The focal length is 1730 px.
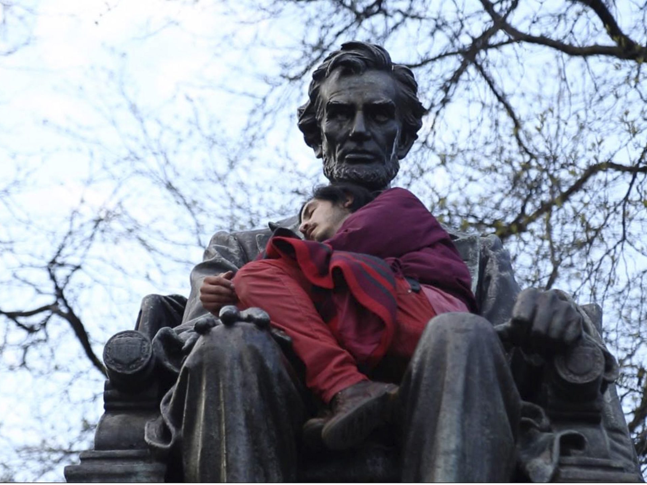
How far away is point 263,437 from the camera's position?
4.36 m

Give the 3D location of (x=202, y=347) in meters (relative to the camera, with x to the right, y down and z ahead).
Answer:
(-0.31, 0.27, 4.43)

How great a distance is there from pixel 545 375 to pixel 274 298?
785 millimetres

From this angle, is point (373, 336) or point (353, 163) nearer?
point (373, 336)

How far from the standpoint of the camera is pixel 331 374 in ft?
14.5

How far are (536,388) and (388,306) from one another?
53 centimetres

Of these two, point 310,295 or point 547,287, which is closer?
point 310,295

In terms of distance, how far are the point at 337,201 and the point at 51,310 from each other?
16.2 ft

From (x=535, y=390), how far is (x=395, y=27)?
244 inches

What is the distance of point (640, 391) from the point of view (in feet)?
28.1

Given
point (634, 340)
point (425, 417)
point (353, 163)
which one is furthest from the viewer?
point (634, 340)

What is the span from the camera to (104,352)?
4.83 m

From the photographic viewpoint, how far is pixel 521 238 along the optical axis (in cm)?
968

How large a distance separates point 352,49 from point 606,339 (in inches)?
136

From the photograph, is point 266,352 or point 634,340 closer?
point 266,352

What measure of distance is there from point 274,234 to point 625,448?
3.86 feet

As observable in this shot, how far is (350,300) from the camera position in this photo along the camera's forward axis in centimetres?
465

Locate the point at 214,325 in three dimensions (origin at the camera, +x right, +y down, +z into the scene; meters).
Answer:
(-0.29, 0.22, 4.53)

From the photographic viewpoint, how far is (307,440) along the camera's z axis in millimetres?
4481

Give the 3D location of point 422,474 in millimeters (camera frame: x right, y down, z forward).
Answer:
(242, 570, 4254)

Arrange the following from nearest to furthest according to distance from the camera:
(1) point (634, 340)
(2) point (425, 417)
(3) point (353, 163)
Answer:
(2) point (425, 417), (3) point (353, 163), (1) point (634, 340)

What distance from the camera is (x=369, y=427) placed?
4332 mm

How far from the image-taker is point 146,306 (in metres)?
5.37
